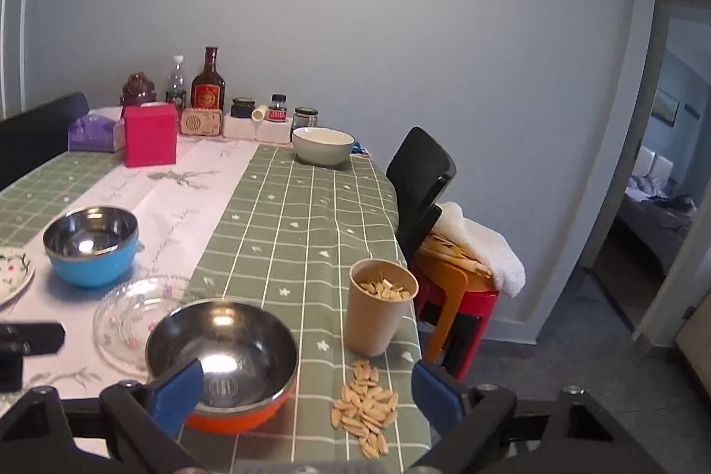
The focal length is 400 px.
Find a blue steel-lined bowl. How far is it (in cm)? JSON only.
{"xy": [88, 233], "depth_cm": 46.9}
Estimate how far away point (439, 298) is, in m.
1.02
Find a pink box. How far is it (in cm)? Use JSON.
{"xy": [149, 126], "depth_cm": 76.2}
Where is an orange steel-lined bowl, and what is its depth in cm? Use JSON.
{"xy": [246, 352], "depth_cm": 35.6}
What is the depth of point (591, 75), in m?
0.91
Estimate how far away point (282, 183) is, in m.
0.80
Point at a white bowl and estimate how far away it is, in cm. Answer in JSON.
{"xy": [316, 145], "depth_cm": 85.9}
